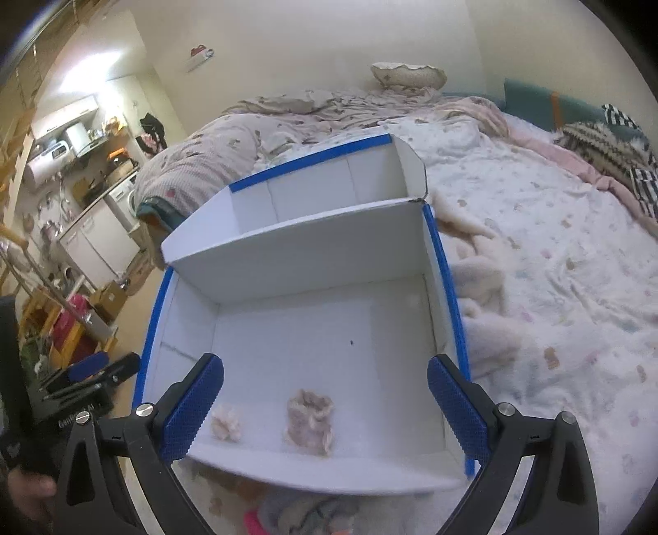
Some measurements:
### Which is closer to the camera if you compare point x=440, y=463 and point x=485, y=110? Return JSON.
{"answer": "point x=440, y=463"}

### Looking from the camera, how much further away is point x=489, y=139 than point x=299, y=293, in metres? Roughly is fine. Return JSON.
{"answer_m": 0.28}

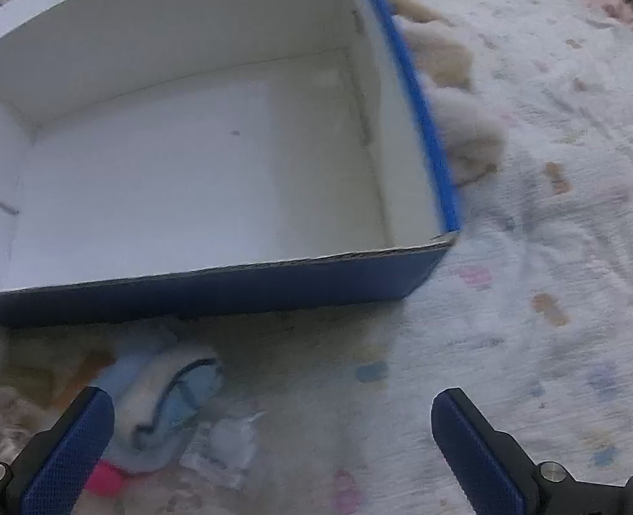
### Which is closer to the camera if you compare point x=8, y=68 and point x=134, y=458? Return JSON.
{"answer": "point x=134, y=458"}

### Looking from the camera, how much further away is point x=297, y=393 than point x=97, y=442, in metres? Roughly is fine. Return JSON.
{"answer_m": 0.12}

